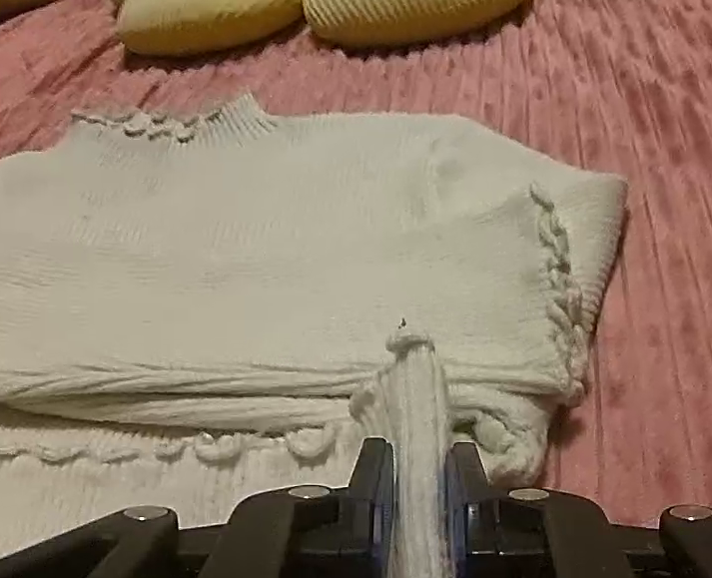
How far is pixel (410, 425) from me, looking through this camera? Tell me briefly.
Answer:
146 millimeters from the camera.
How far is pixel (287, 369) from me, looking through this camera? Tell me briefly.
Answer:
235 millimeters from the camera.
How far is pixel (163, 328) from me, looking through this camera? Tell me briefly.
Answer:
269 millimeters from the camera.
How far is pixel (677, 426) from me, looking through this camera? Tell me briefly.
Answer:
197 millimeters from the camera.
